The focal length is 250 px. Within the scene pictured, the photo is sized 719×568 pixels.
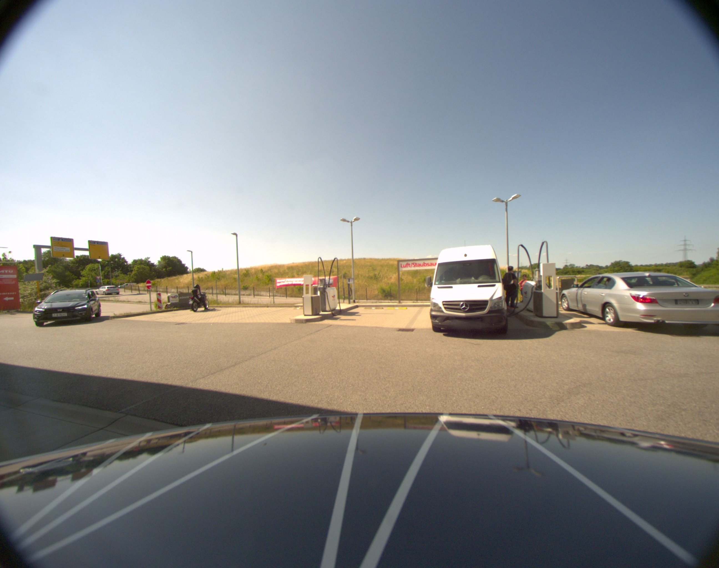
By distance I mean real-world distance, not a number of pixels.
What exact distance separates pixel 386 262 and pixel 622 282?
1815 inches

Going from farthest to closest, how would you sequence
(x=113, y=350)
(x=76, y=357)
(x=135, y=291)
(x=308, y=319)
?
(x=135, y=291) → (x=308, y=319) → (x=113, y=350) → (x=76, y=357)

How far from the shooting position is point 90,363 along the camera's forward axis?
5922 mm

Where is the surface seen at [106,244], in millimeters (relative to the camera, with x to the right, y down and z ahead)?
(-42673, -7102, 42413)

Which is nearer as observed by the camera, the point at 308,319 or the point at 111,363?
the point at 111,363

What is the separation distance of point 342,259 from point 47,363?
55340mm

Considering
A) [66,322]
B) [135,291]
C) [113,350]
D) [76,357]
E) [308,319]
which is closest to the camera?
[76,357]

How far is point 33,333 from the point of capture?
1057cm

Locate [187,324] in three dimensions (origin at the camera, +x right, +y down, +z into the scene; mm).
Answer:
(-8132, 1755, 11818)

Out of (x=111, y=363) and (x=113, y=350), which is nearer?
(x=111, y=363)

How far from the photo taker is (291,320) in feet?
33.1

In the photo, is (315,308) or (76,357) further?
(315,308)

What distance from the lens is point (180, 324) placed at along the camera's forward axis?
11768mm

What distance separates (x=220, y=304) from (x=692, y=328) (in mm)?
23823

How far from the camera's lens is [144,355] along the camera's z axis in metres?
6.41

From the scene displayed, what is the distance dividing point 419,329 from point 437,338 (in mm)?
1386

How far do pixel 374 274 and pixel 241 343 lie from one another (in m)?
33.5

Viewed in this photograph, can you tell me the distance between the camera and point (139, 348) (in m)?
7.30

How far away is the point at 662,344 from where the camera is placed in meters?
5.56

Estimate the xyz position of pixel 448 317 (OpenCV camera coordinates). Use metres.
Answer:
(2.24, 0.79, 6.45)

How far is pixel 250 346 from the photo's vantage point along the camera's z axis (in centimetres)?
691

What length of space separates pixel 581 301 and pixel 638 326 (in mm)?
1612

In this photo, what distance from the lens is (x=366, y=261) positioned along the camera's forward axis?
5684cm
